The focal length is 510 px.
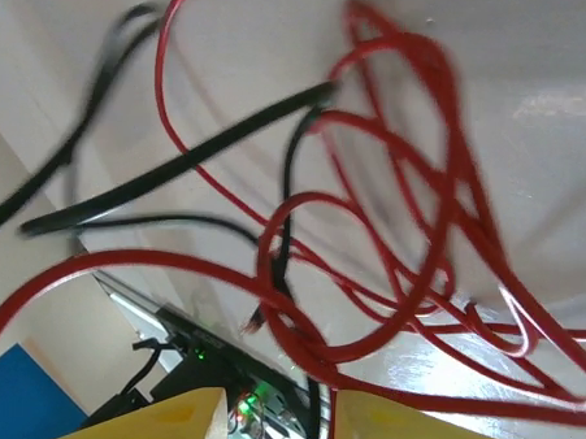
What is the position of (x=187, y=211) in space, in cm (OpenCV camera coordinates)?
(-5.9, -0.5, 28.4)

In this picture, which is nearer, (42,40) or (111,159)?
(42,40)

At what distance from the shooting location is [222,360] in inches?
16.55

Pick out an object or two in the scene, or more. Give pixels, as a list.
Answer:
- black cable (177,172)

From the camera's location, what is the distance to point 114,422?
7.5cm

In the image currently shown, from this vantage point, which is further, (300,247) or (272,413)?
(272,413)

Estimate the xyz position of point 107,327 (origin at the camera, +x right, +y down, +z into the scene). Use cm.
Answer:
(-26.2, 15.3, 70.6)

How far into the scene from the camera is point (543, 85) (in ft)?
0.34

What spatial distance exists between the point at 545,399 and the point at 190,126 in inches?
6.56

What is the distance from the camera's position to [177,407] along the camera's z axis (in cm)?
8.1

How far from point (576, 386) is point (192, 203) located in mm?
192

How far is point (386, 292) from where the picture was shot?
0.19m

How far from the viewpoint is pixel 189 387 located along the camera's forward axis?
40.3cm

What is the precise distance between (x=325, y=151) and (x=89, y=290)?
0.60 metres

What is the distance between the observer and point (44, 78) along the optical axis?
1.018 feet

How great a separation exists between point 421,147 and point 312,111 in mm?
34

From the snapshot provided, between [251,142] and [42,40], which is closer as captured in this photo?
[251,142]

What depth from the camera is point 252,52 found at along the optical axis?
0.523 ft
